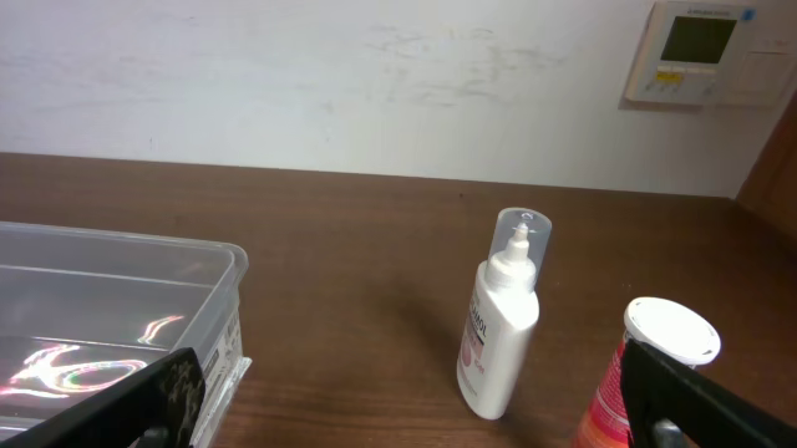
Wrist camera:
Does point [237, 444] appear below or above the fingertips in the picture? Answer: Below
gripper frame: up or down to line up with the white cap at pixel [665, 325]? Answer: down
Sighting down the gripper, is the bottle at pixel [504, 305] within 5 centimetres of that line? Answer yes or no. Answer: No
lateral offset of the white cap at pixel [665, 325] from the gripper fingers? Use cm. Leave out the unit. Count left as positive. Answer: -11
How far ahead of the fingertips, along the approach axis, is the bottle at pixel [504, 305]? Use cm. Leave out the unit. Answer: 12
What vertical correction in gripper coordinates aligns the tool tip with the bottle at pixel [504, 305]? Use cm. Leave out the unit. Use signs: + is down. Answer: 7
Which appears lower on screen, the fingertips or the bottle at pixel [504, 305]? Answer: The fingertips
